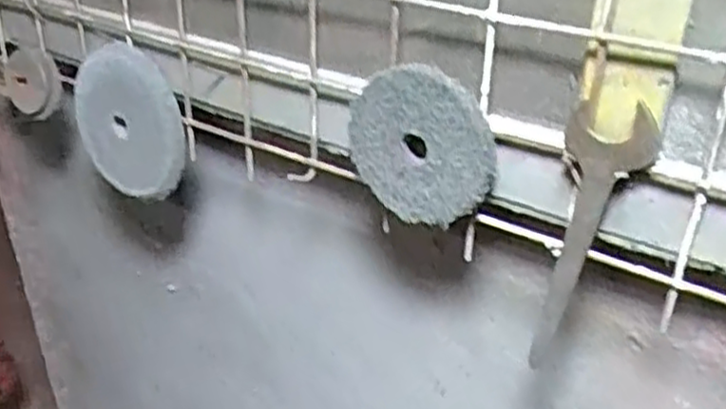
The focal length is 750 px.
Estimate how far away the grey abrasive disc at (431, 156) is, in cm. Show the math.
Edges: (424, 63), (424, 224)
True size ≈ 8.8 cm
Size in the image = 224 − 63 = 161 px
Depth = focal length × true size ÷ size in the image = 750 × 8.8 ÷ 161 = 41.0 cm
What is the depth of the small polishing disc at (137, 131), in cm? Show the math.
Edges: (107, 43), (159, 200)
True size ≈ 12.2 cm
Size in the image = √((159 − 107)² + (200 − 43)²) = 165 px
Depth = focal length × true size ÷ size in the image = 750 × 12.2 ÷ 165 = 55.5 cm
